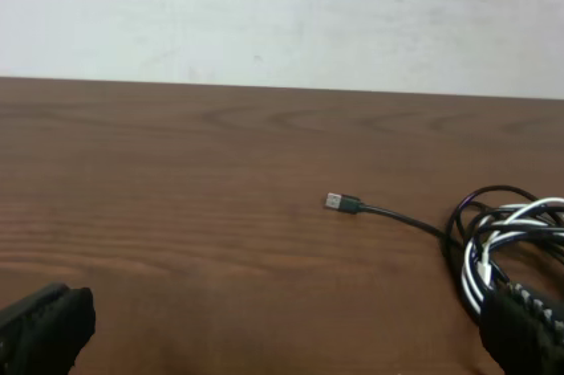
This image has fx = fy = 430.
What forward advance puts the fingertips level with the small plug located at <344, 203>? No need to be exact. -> About 26 cm, forward only.
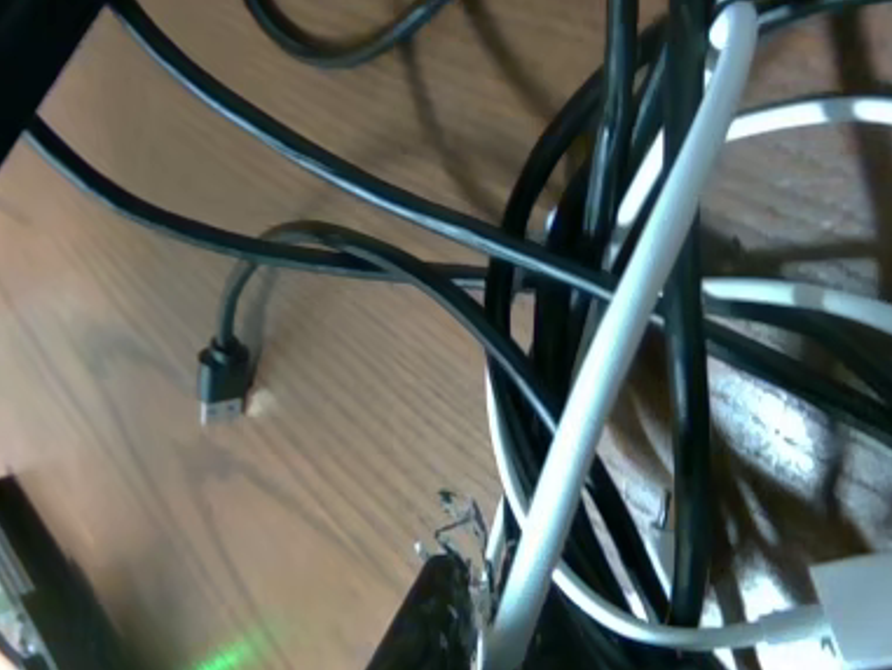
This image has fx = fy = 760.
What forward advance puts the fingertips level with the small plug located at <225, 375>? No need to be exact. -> About 13 cm, forward only.
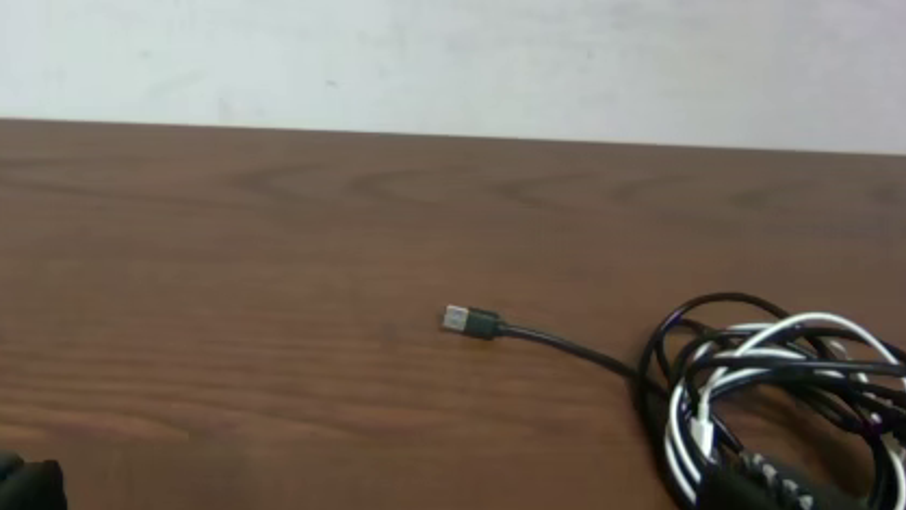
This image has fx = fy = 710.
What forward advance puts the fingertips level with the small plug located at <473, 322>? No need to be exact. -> About 26 cm, forward only.
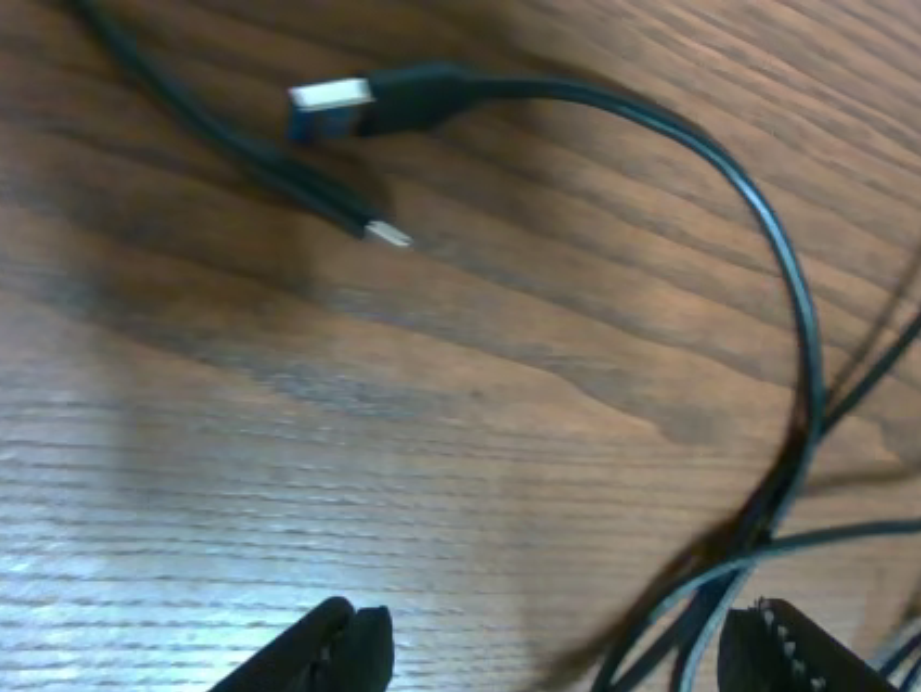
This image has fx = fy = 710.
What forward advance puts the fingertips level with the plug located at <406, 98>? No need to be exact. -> About 8 cm, forward only.
